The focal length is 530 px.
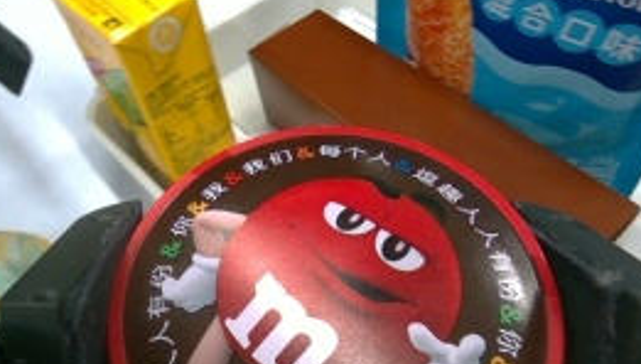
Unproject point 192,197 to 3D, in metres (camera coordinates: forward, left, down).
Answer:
(0.091, 0.022, 0.003)

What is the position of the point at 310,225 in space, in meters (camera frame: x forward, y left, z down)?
(0.088, 0.002, 0.007)

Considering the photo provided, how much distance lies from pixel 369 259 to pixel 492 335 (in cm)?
2.1

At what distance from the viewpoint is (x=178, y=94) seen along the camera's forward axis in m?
0.240

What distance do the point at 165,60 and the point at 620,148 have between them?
0.630ft

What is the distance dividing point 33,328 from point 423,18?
0.220m

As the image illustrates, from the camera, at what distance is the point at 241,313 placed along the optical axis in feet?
0.257

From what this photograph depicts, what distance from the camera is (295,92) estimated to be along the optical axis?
26.0cm

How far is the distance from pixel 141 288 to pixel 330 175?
0.122ft

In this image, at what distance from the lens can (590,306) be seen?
7.8cm

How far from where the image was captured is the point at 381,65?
10.31 inches

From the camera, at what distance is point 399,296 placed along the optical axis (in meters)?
0.081

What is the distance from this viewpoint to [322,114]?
252 millimetres

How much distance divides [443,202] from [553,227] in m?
0.020

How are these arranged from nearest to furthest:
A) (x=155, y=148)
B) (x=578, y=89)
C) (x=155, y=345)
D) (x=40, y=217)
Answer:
(x=155, y=345), (x=578, y=89), (x=155, y=148), (x=40, y=217)

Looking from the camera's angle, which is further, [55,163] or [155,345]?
[55,163]

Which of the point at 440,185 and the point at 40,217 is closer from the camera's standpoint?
the point at 440,185

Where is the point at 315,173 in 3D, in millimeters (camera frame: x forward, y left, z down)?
(95, 1, -1)

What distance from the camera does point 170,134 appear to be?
24.7cm

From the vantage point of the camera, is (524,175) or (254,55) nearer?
(524,175)

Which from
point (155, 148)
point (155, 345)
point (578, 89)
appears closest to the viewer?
point (155, 345)

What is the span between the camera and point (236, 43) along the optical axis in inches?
13.54

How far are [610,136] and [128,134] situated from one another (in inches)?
9.36
